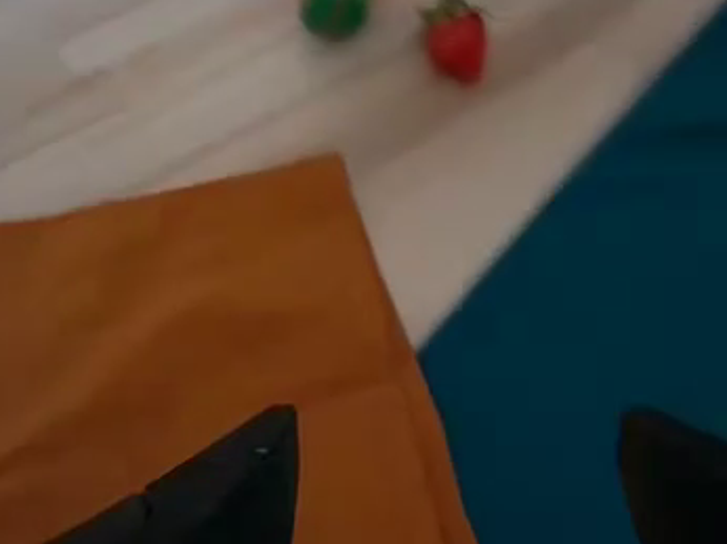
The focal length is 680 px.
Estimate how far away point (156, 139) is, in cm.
32.2
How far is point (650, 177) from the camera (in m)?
0.353
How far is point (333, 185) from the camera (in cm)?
32.0
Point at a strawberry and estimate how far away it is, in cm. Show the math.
Pixel: (452, 17)
Edge pixels: (423, 33), (486, 33)
Size in the image = 486 - 423 = 63 px
Physical size ~ 3.2 cm
Depth = focal length * physical size / size in the image = 680 * 3.2 / 63 = 34.5 cm
